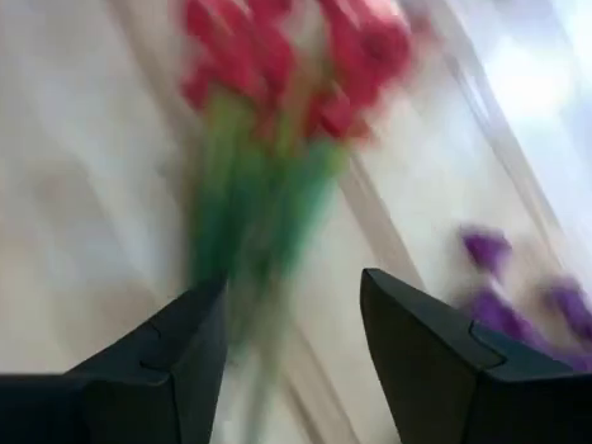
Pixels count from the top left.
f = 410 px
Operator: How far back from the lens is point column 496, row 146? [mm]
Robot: 257 mm
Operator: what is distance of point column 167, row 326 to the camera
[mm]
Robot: 70 mm
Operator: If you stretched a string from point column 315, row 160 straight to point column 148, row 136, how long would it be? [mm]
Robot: 84 mm
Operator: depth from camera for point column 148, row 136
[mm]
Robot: 201 mm
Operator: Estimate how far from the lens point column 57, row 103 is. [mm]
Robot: 191 mm
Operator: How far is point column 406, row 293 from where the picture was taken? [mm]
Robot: 90 mm
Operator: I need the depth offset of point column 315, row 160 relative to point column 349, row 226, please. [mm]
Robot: -35 mm
